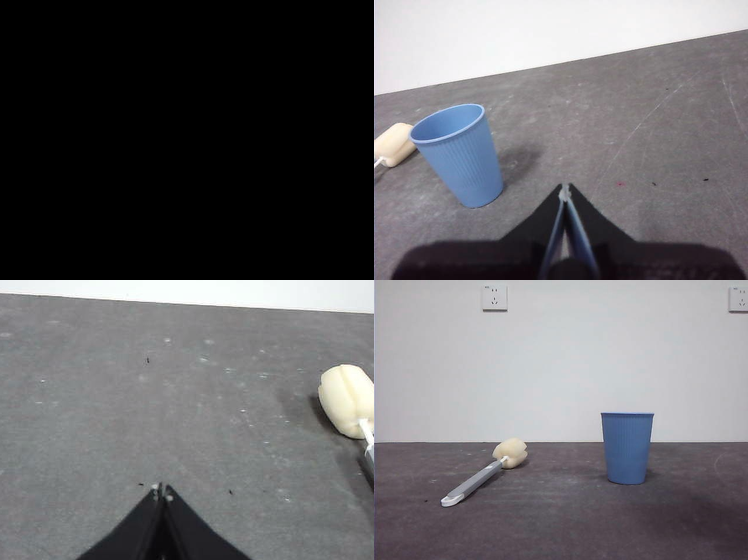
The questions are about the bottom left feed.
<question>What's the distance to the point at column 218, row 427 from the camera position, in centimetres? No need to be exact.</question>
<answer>approximately 39 centimetres</answer>
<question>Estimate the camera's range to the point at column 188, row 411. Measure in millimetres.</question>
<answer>approximately 406 millimetres</answer>
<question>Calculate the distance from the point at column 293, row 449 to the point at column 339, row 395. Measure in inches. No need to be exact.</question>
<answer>approximately 3 inches</answer>
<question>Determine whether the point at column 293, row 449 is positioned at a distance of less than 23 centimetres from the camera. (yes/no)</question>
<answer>no</answer>
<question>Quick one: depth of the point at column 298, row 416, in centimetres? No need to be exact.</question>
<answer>approximately 42 centimetres</answer>
